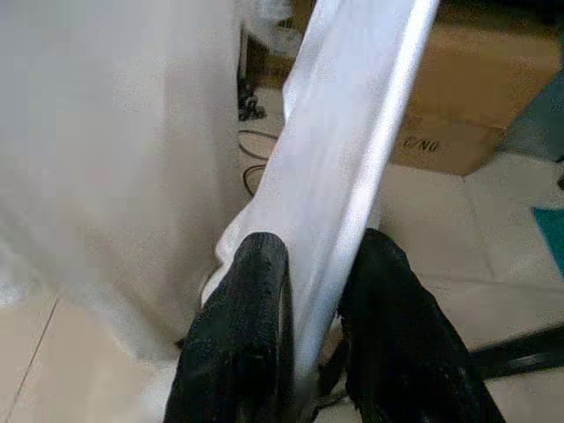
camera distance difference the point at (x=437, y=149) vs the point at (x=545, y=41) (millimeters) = 186
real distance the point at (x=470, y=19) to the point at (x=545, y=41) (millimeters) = 183
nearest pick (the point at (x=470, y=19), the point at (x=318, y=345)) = point at (x=318, y=345)
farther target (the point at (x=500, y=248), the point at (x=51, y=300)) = point at (x=500, y=248)
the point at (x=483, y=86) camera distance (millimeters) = 860
